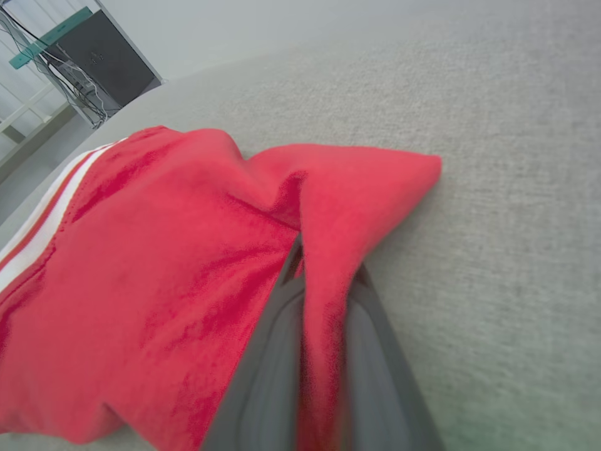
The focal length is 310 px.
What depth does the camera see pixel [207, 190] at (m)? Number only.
0.138
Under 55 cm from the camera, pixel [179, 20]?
No
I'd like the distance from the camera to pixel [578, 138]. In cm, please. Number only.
10.4
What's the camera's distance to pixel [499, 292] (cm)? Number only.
8.7
